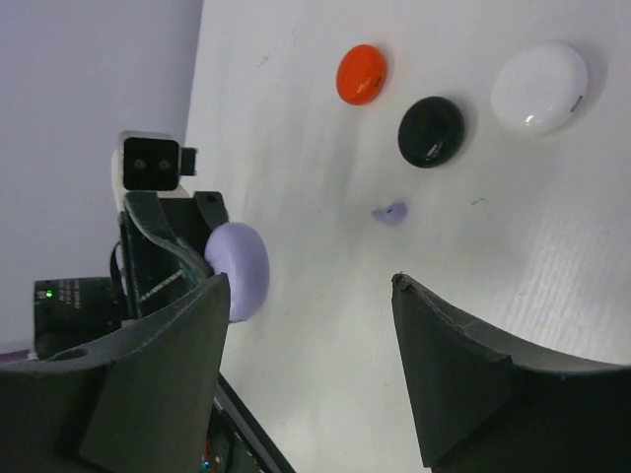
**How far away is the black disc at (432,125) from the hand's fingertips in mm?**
161

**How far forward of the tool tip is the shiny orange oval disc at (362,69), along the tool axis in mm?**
223

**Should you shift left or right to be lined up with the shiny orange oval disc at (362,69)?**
right

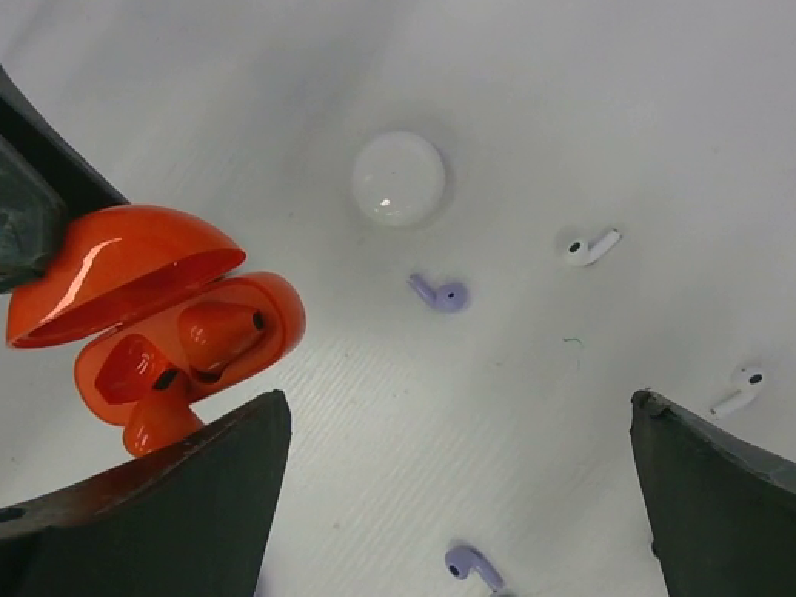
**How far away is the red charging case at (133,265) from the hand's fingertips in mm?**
78

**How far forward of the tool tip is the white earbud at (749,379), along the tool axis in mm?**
90

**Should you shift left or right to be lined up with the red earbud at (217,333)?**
left

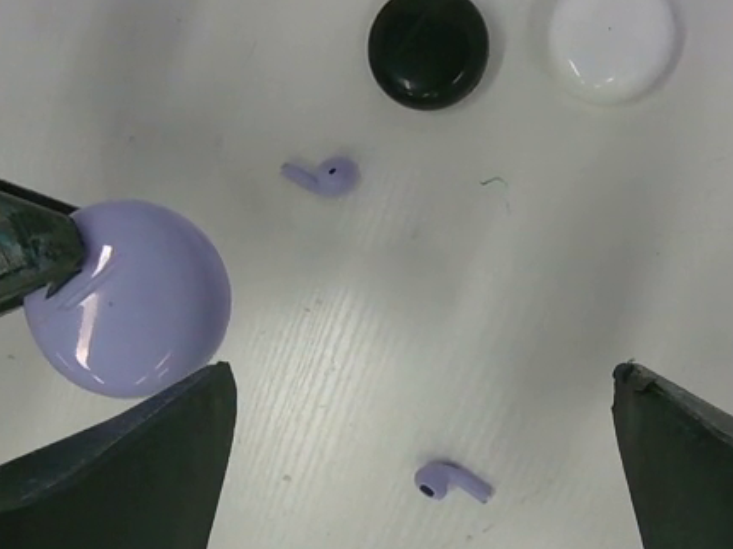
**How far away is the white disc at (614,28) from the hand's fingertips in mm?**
170

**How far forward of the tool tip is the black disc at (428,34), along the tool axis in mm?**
164

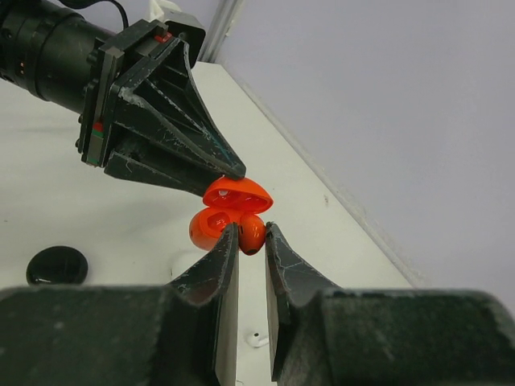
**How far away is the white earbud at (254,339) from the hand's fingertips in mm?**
249

